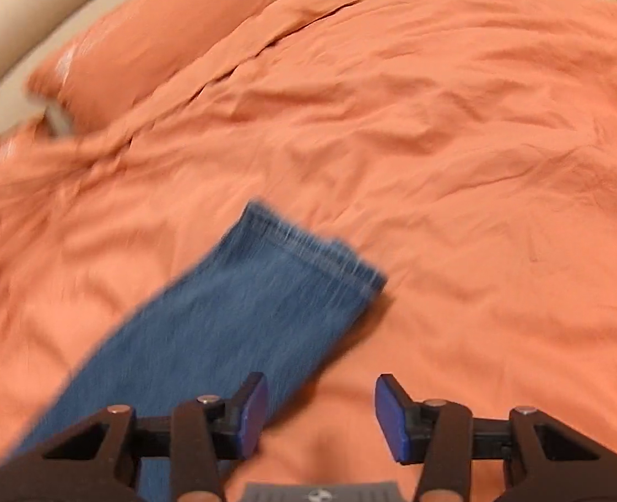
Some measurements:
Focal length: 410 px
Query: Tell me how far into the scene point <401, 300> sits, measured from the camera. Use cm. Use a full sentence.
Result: The camera is separated from point <401, 300> by 24.4 cm.
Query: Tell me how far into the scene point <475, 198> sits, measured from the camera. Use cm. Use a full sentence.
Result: The camera is separated from point <475, 198> by 26.4 cm.
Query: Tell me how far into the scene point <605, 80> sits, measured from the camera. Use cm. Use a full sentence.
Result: The camera is separated from point <605, 80> by 25.5 cm.
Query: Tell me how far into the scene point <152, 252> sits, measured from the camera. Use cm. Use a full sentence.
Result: The camera is separated from point <152, 252> by 41.0 cm.
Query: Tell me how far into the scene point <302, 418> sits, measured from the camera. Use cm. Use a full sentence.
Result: The camera is separated from point <302, 418> by 22.2 cm.
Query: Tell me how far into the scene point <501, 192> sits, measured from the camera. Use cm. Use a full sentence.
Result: The camera is separated from point <501, 192> by 25.4 cm.
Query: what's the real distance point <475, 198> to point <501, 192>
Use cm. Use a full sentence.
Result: The distance of point <475, 198> from point <501, 192> is about 1.9 cm.
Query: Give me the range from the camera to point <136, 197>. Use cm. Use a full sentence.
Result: In this image, the depth of point <136, 197> is roughly 53.0 cm.
